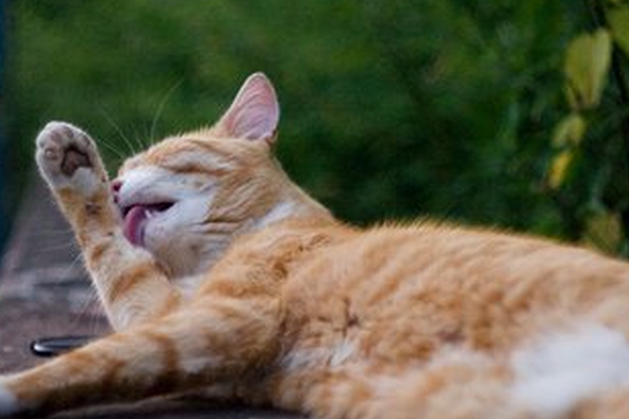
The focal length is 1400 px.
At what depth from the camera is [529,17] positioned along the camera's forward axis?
3340mm

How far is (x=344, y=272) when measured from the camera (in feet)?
8.98

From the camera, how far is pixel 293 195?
3.54 m

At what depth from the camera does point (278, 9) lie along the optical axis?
18.2 ft

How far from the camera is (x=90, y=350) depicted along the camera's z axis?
2.52 meters

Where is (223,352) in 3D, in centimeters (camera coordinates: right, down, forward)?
(-17, 26, 260)

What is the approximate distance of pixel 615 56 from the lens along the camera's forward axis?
10.9 ft

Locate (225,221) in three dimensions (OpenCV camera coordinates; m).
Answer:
(-0.21, 0.03, 3.39)

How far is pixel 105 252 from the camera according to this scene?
334 cm

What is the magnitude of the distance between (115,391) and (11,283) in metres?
1.89

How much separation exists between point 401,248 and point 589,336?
1.93ft

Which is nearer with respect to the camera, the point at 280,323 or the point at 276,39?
the point at 280,323

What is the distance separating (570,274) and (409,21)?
2.51 m

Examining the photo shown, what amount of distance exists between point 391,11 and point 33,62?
15.2 feet

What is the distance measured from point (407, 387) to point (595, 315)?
344 mm

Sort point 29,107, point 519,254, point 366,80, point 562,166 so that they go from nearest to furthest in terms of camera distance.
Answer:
1. point 519,254
2. point 562,166
3. point 366,80
4. point 29,107

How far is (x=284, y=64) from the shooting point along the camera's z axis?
5203 mm

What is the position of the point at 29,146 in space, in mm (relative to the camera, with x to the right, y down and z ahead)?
(-1593, -355, 7856)

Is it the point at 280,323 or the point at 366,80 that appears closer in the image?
the point at 280,323

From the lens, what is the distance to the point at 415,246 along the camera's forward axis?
8.90ft

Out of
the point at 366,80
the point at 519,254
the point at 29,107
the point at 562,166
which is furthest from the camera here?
the point at 29,107

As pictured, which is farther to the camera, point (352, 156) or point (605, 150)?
point (352, 156)

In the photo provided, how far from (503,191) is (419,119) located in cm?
55
